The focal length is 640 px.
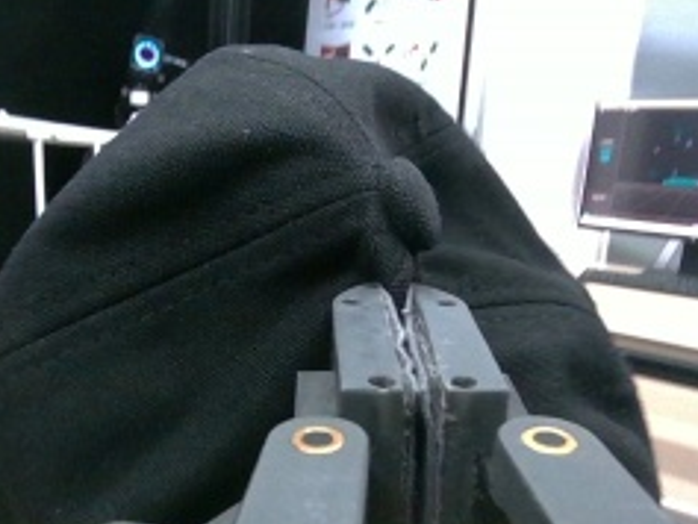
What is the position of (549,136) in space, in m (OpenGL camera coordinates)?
(0.563, 0.350, -1.836)

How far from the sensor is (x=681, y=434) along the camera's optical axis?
1.337 metres

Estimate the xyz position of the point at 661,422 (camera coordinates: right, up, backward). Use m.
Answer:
(0.666, -0.345, -1.359)

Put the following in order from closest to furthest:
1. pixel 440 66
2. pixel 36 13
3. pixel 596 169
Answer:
pixel 36 13, pixel 440 66, pixel 596 169

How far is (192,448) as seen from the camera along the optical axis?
11.8 cm

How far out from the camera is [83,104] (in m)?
1.400

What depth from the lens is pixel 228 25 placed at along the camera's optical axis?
1540mm

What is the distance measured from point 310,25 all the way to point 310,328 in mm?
1725

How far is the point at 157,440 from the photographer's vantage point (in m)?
0.121

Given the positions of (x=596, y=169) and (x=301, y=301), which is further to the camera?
(x=596, y=169)

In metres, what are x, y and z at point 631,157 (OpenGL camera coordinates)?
(0.733, 0.269, -1.688)

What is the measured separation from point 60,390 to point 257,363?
0.037m

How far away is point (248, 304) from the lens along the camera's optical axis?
5.01 inches

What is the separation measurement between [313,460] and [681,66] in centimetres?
217.3

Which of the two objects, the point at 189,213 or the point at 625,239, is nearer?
the point at 189,213

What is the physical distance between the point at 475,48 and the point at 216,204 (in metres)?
1.473

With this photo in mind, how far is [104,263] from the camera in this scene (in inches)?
4.91

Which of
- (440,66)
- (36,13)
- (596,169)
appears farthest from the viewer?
(596,169)

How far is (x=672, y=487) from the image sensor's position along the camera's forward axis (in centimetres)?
135.6

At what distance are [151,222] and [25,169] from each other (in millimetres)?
1416

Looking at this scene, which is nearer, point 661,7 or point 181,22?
point 181,22

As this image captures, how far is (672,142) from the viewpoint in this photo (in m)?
1.626
